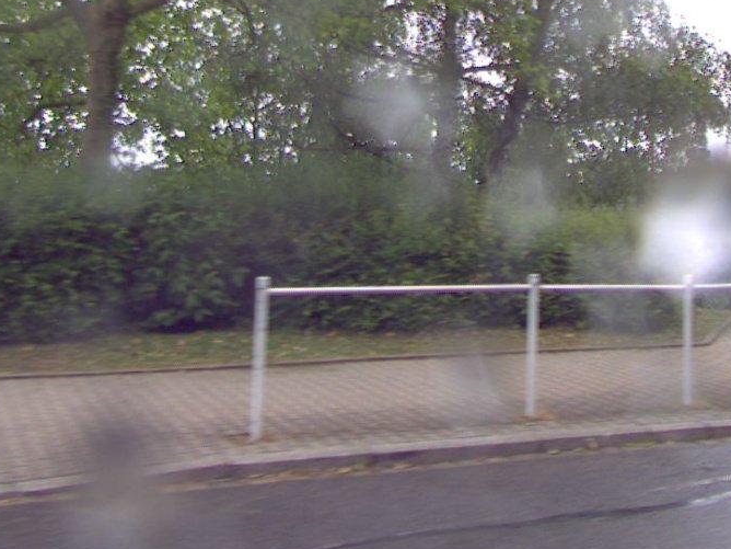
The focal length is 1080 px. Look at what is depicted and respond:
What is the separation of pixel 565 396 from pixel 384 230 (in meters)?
3.83

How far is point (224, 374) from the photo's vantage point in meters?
9.49

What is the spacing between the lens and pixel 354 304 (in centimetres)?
1185

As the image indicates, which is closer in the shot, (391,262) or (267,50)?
(391,262)

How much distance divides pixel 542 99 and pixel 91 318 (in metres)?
8.12

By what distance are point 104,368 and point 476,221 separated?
498 centimetres

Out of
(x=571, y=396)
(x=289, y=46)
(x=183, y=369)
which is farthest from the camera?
(x=289, y=46)

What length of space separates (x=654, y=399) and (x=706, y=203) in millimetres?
31831

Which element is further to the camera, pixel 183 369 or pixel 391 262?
pixel 391 262

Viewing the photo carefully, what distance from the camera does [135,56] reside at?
22762 mm

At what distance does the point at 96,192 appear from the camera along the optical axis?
11190mm

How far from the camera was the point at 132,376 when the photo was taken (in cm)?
941

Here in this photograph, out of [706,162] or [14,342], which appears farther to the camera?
[706,162]

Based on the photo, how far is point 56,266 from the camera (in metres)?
10.6

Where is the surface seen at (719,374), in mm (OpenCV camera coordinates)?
(3097, 825, 9653)

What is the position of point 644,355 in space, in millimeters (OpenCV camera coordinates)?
(2756, 754, 10884)

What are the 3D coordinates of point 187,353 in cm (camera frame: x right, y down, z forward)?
(-170, 72, 1029)

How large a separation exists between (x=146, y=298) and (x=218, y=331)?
3.66ft

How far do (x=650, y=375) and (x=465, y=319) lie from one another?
275cm

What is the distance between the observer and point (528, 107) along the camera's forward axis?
18.0 m

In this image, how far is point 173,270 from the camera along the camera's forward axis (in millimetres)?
11297

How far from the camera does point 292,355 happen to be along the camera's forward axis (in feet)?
33.3

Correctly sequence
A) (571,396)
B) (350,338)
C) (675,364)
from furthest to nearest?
1. (350,338)
2. (675,364)
3. (571,396)
